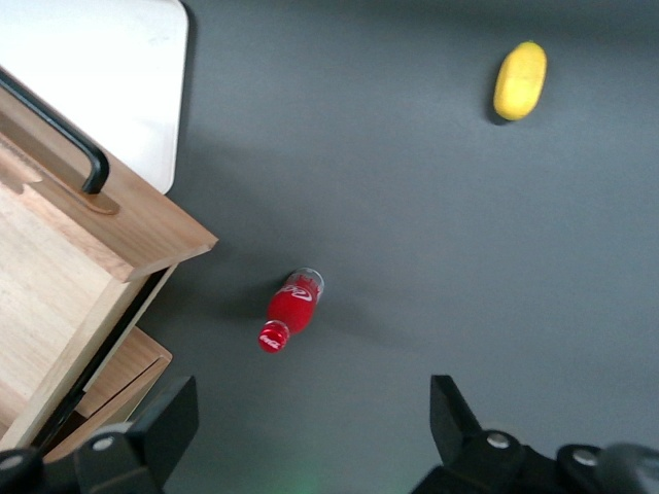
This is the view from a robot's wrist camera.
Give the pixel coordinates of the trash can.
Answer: Not in this picture
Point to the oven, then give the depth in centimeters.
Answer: No oven in view
